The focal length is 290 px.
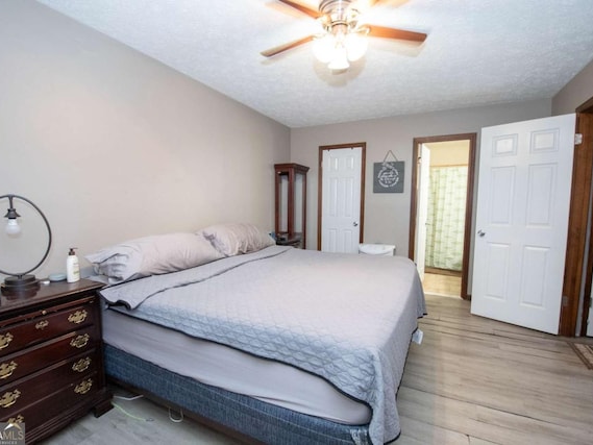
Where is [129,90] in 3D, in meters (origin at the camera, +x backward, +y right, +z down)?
(-2.29, -1.34, -1.07)

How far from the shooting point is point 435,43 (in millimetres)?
2236

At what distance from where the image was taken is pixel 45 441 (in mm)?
1526

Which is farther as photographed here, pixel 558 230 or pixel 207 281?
pixel 558 230

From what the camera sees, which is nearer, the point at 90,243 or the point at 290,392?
the point at 290,392

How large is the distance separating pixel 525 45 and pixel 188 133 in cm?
295

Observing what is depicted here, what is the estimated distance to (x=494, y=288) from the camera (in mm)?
3263

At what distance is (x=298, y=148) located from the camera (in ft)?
15.8

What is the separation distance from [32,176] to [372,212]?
3825mm

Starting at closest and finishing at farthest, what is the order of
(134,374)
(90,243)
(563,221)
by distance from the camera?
(134,374) → (90,243) → (563,221)

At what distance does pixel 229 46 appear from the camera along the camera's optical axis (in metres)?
2.27

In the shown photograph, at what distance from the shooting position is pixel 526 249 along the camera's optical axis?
3050 millimetres

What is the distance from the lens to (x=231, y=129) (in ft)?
11.3

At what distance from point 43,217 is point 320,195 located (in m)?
3.55

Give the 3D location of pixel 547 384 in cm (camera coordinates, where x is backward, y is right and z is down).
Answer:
(-210, 180, 116)

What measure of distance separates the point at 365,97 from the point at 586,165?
2202 millimetres

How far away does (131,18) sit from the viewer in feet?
6.31

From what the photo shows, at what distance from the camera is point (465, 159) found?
523cm

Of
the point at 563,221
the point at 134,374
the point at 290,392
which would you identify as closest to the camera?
the point at 290,392

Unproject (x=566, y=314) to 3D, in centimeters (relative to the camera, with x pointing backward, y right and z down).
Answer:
(-285, 263, 90)

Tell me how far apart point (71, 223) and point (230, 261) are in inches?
47.2

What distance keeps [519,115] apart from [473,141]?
0.55m

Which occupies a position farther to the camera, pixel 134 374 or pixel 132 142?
pixel 132 142
